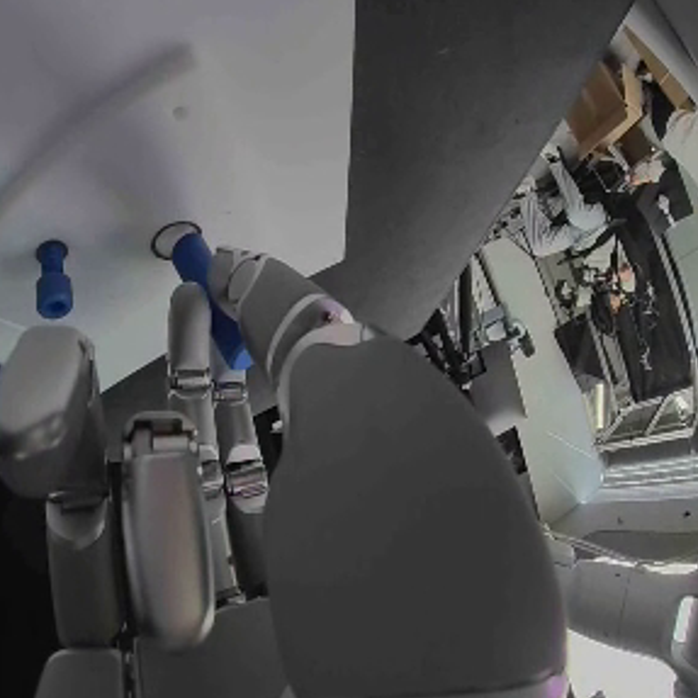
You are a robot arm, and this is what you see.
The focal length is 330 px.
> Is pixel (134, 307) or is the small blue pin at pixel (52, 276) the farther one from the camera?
Pixel (134, 307)
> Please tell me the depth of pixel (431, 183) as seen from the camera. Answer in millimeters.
Around 207 millimetres
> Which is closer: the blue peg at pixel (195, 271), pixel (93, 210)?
Pixel (93, 210)
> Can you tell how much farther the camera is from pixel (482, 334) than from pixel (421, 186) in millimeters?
Around 1345 millimetres
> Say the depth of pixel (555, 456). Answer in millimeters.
Around 2810 millimetres
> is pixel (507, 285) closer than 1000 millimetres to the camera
Nope
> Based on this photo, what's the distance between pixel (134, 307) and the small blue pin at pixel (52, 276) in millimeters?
Around 66 millimetres
